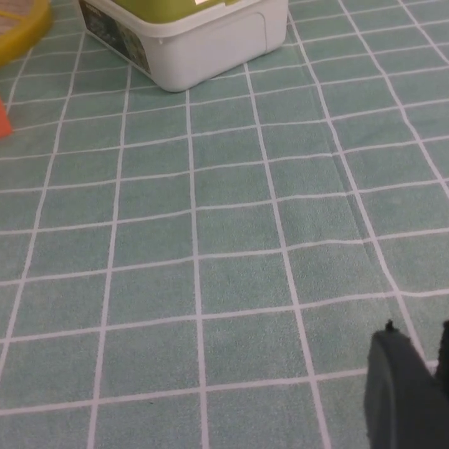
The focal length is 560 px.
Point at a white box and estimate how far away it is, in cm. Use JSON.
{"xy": [184, 50], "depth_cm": 41.7}
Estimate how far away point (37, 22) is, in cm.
53.8
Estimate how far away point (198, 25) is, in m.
0.407
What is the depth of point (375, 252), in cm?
29.5
